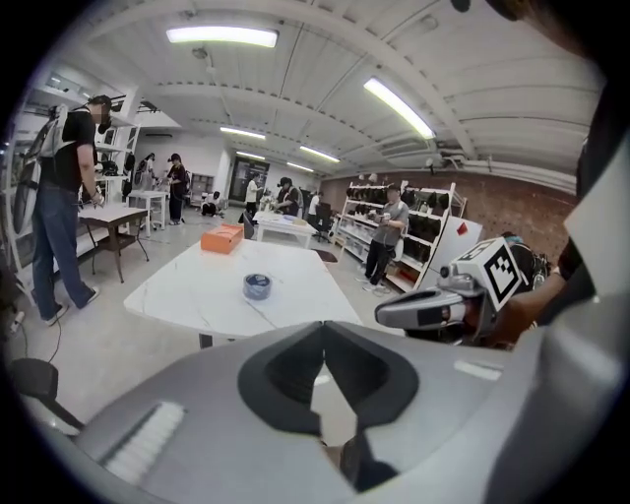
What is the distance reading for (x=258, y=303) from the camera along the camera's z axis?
0.414 metres

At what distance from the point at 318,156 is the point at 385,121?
3.124 metres

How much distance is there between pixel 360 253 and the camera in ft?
11.227

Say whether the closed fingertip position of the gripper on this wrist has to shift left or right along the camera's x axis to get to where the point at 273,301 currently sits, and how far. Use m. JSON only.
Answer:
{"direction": "left", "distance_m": 0.144}

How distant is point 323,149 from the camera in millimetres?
4228

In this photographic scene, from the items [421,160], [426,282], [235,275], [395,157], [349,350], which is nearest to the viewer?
[349,350]

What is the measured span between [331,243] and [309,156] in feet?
10.991

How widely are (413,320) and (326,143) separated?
482.6 cm

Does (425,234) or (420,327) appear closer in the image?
(420,327)

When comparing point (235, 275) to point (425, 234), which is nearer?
point (235, 275)

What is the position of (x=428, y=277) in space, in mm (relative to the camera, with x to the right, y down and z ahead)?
(1698, 398, 1921)

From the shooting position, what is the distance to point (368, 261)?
2.465 metres

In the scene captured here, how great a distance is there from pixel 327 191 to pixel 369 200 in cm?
283.9

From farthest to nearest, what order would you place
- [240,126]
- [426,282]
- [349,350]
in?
[240,126]
[426,282]
[349,350]

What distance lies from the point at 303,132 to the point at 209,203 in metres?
3.458

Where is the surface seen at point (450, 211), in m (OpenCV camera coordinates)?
(1.982, -0.591, 1.721)

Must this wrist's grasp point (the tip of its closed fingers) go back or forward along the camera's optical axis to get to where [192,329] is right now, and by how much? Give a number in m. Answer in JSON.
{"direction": "forward", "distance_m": 0.150}

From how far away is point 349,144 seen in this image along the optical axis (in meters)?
3.434

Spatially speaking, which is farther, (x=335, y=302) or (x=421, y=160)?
(x=421, y=160)

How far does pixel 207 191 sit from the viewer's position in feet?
13.338

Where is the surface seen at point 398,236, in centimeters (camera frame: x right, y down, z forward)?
(124.1, -21.6, 208.7)

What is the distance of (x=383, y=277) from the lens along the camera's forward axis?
2877 millimetres

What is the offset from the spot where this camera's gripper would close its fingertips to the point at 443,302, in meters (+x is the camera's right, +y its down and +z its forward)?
(0.135, 0.005, 0.022)

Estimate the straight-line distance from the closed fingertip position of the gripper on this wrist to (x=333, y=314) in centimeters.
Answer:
37.7

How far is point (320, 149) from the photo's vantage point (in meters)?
4.288

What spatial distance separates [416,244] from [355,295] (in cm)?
130.8

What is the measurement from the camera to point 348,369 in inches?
2.96
